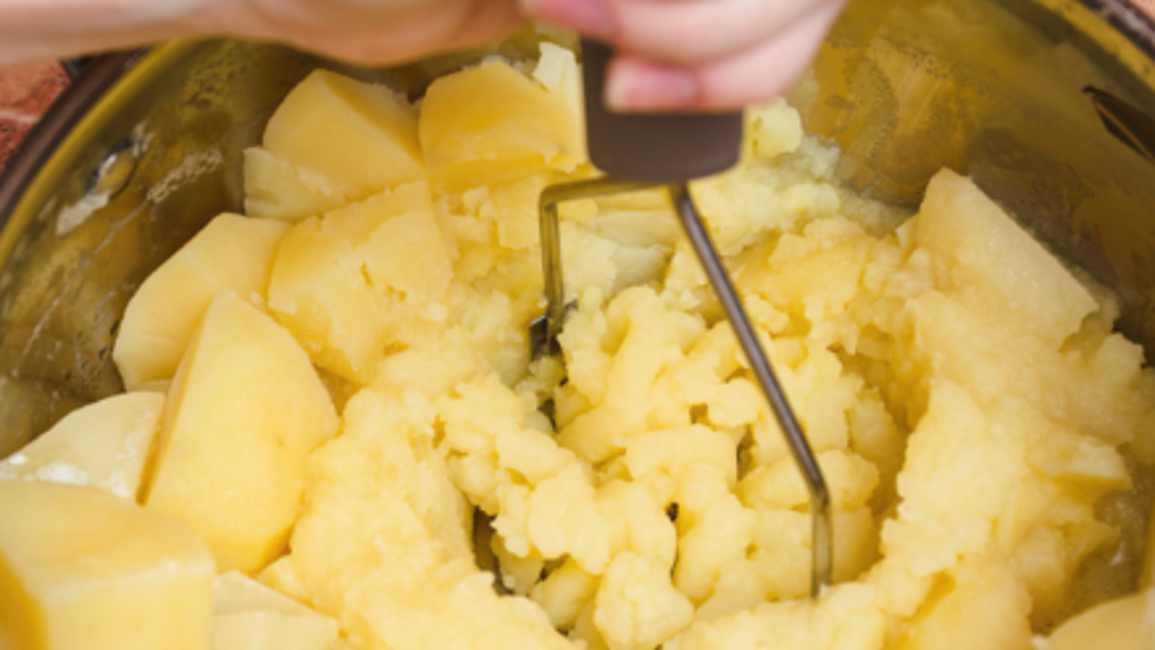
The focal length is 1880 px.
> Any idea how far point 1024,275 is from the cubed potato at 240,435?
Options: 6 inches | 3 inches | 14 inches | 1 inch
6 inches
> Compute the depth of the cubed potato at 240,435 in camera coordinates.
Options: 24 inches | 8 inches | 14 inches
14 inches
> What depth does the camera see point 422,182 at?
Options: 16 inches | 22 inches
16 inches
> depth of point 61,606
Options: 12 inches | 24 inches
12 inches
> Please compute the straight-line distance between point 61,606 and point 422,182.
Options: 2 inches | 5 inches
5 inches
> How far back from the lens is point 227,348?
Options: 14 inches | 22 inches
14 inches
